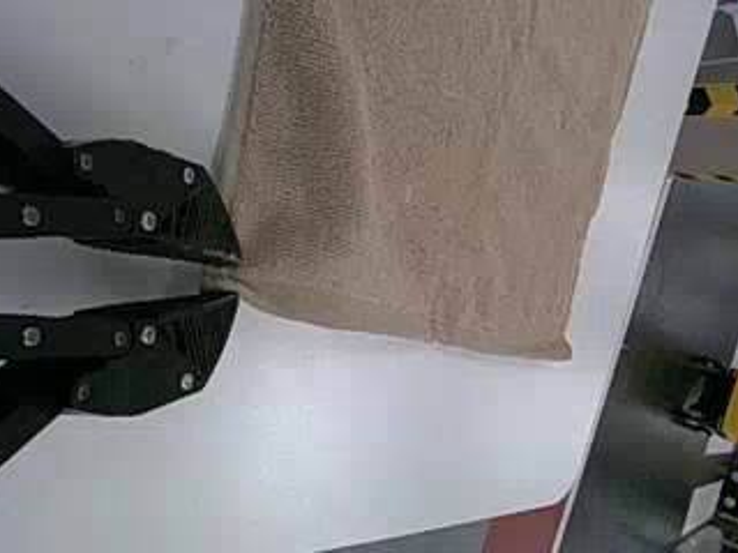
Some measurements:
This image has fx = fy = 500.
**Check: the towel at (x=427, y=197) nearer than 10 centimeters to camera? Yes or no?**
no

**Check: the point at (x=411, y=240) nearer than 60 centimeters to camera? Yes or no?**
yes

**Check: the point at (x=453, y=501) nearer than 20 centimeters to camera? Yes or no?**
no

